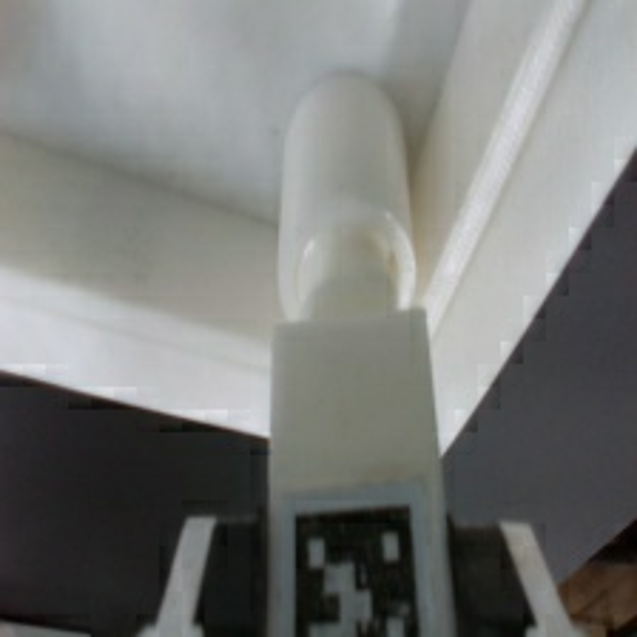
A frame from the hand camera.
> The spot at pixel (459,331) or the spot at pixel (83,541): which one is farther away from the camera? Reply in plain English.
For the spot at pixel (459,331) versus the spot at pixel (83,541), the deeper object is the spot at pixel (83,541).
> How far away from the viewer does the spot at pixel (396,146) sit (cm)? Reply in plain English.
The depth of the spot at pixel (396,146) is 10.4 cm.
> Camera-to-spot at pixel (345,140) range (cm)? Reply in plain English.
The spot at pixel (345,140) appears at a camera distance of 9.9 cm.
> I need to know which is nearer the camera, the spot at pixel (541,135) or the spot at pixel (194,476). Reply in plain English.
The nearer to the camera, of the spot at pixel (541,135) and the spot at pixel (194,476), is the spot at pixel (541,135).
